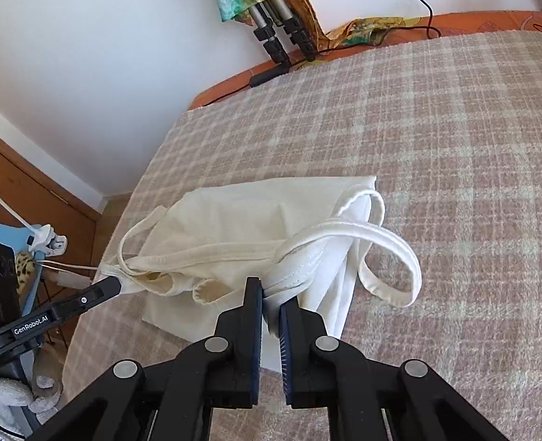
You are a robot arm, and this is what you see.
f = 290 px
Q: Looking at this photo, what's the depth of the spot at pixel (x=345, y=384), in centimetres? A rough figure will do.
A: 6
Q: The spot at pixel (x=477, y=97) from the spot at pixel (x=119, y=358), distance, in centimetres? A rough figure will do.
A: 45
Q: Which one is farther, camera-wise: the spot at pixel (x=119, y=358) or the spot at pixel (x=466, y=121)?
A: spot at pixel (x=119, y=358)
